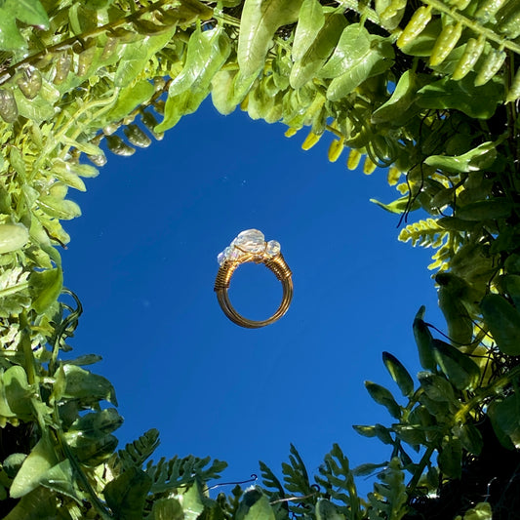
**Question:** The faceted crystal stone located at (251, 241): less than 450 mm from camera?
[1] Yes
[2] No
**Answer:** [1]

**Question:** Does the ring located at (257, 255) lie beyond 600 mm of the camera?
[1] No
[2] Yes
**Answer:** [1]

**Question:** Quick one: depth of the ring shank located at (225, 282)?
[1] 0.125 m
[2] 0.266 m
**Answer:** [2]

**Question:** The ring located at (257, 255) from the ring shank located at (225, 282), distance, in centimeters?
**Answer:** 1.2 cm.

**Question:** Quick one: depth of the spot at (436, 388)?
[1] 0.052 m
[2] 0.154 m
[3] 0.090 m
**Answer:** [2]

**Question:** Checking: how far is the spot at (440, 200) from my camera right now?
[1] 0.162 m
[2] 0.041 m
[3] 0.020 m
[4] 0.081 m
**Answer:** [1]

